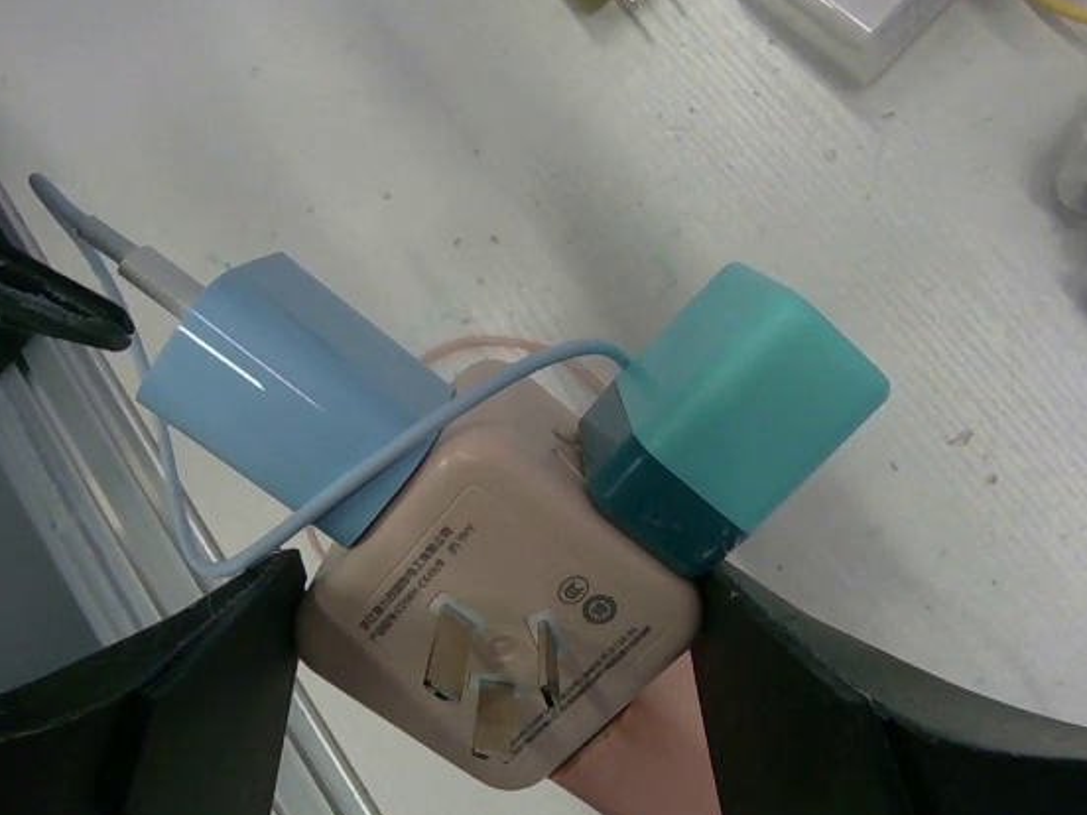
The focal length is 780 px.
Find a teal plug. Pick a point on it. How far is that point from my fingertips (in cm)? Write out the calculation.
Where the fingertips would meet: pixel (496, 570), depth ≈ 14.9 cm
Teal plug: pixel (749, 390), depth ≈ 11.6 cm
Ahead = object depth − fingertip depth = 11.6 − 14.9 = -3.3 cm
Right of the fingertips ≈ 3.8 cm
Down from the fingertips ≈ -3.1 cm
Total distance = √(ahead² + right² + down²) = √((-3.3)² + 3.8² + (-3.1)²) = 5.9 cm
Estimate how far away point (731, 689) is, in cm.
11.9
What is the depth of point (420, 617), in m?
0.132
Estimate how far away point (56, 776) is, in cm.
6.5
